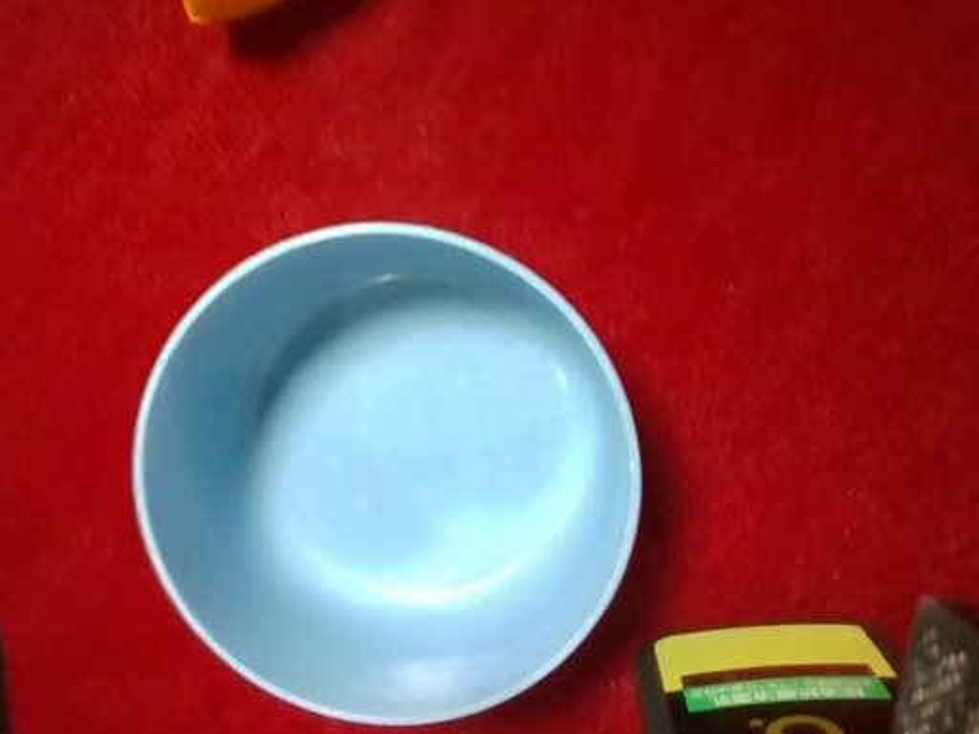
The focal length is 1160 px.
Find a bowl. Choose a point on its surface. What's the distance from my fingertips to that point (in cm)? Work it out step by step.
Where the fingertips would meet: pixel (441, 686), depth ≈ 12.0 cm
Bowl: pixel (389, 473), depth ≈ 30.3 cm
Forward = object depth - fingertip depth = 30.3 - 12.0 = 18.3 cm
Right of the fingertips ≈ -1.0 cm
Down from the fingertips ≈ -1.0 cm
Distance = √(forward² + right² + down²) = √(18.3² + (-1.0)² + (-1.0)²) = 18.4 cm
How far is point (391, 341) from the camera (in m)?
0.298
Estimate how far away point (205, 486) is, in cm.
28.5
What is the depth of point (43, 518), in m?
0.322
